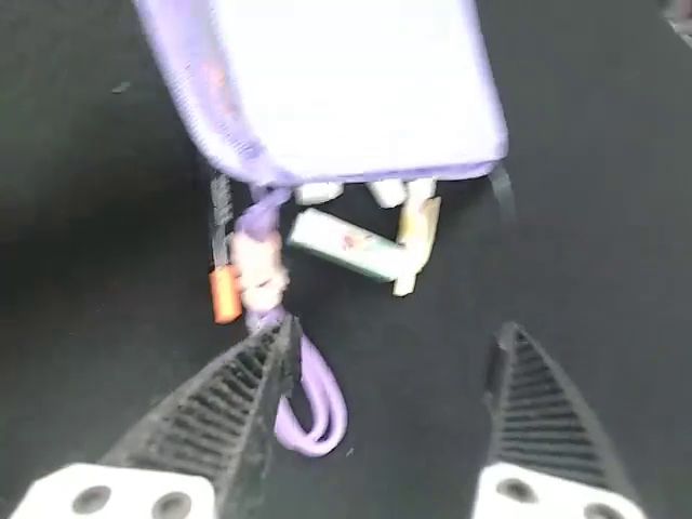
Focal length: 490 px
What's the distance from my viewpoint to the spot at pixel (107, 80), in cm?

roughly 25.2 cm

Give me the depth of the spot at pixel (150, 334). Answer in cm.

roughly 23.8 cm

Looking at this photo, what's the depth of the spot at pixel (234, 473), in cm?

roughly 8.2 cm

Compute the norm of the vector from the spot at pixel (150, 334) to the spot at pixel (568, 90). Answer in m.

roughly 0.307 m

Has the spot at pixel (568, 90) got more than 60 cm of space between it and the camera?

nope

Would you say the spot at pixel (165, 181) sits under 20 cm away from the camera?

nope

